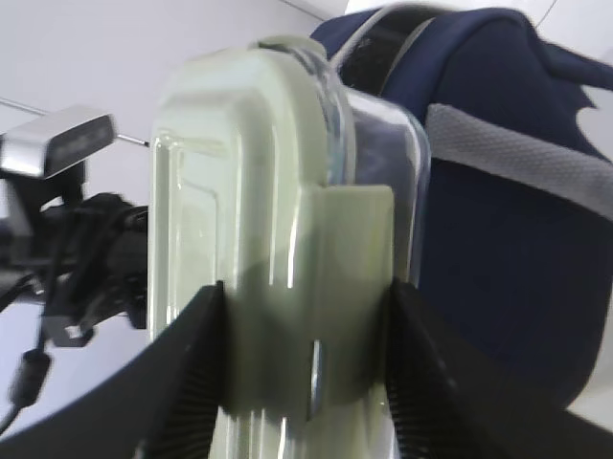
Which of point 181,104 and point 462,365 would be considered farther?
point 181,104

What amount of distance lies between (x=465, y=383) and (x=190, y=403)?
45mm

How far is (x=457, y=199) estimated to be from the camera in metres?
0.201

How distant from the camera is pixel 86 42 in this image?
0.974 metres

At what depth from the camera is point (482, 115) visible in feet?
0.657

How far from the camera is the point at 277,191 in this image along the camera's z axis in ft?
0.331

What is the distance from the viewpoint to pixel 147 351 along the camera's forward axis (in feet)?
0.277

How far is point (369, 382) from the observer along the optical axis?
0.345ft

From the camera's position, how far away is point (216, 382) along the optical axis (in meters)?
0.100

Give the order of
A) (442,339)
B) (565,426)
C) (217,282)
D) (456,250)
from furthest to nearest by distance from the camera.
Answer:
(456,250)
(217,282)
(442,339)
(565,426)

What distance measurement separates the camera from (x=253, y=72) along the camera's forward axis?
11.0cm

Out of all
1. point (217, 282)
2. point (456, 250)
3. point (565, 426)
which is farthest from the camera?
point (456, 250)

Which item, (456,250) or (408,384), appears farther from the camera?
(456,250)

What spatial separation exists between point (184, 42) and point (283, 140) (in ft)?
3.424

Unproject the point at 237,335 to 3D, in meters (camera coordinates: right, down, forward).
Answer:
(-0.016, 0.028, 0.107)

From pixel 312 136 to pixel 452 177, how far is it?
117 mm

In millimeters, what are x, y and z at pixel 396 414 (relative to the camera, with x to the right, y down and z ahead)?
(19, 44, 103)

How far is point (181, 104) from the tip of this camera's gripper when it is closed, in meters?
0.067

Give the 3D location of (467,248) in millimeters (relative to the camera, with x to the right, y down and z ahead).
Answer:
(69, 16, 205)

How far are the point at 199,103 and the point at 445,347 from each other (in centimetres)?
8.4

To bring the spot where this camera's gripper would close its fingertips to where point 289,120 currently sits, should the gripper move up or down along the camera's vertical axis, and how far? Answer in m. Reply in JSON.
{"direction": "up", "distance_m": 0.045}

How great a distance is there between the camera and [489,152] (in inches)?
7.83

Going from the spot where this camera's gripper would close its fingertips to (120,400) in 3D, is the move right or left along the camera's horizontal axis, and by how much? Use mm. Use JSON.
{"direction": "left", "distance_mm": 26}

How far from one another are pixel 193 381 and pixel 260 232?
3.4 centimetres

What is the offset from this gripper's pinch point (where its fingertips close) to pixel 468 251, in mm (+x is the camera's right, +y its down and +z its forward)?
(71, -8, 84)

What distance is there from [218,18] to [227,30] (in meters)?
0.030

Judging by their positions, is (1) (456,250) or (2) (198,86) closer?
(2) (198,86)
